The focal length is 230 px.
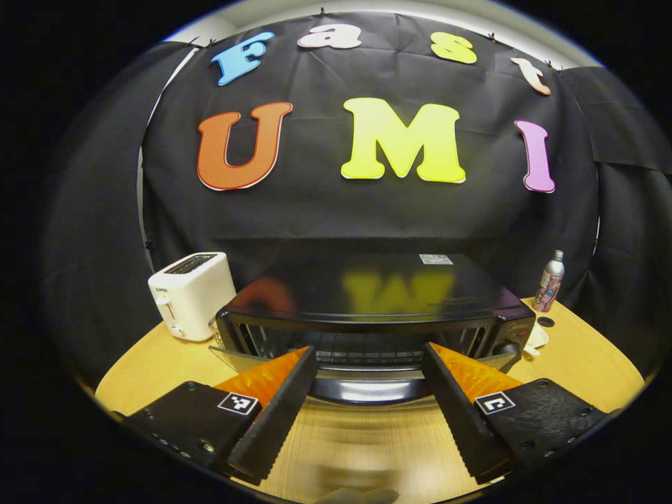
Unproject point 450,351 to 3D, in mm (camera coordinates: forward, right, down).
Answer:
(116, 71, 73)

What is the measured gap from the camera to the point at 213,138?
1.663 ft

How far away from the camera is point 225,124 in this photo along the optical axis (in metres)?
0.50

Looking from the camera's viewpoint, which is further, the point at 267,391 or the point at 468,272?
the point at 468,272

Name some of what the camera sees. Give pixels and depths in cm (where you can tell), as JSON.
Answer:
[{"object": "light wooden table", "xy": [584, 364]}, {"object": "small dark round cap", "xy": [546, 322], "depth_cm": 32.1}, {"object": "white plastic toaster", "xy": [191, 294], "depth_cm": 34.4}, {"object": "slim metal bottle", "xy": [549, 281], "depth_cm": 34.3}, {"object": "black electric oven", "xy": [374, 301], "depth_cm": 19.8}]

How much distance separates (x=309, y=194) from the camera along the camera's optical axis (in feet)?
1.75

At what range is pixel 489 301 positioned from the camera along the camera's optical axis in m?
0.17

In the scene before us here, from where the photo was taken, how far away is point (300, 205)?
0.54 meters

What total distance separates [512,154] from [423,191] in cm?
34.6

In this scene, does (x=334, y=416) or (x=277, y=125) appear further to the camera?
(x=277, y=125)

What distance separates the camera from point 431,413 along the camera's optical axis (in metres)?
0.20

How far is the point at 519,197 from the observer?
18.69 inches

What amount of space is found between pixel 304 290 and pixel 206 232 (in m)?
0.49

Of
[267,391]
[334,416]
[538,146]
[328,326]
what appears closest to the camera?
[267,391]

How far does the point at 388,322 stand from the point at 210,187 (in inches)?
24.15

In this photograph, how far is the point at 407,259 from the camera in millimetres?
310

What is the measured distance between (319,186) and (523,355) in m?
0.61

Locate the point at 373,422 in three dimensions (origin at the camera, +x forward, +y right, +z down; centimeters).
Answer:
(20.6, 3.6, 25.0)
